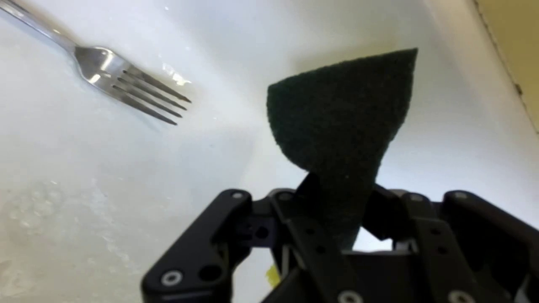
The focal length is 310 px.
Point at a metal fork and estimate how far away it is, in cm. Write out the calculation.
Pixel: (101, 67)
Opposite edges: (81, 75), (98, 46)
Span in pixels = √((98 - 81)² + (75 - 46)²) = 34 px
True span ≈ 2.3 cm
Depth = focal length · true span / span in pixels = 310 · 2.3 / 34 = 21.0 cm
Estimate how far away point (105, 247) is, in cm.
21.5
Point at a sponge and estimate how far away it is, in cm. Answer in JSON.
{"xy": [341, 113], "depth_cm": 12.0}
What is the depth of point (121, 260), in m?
0.22
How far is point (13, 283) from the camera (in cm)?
19.2
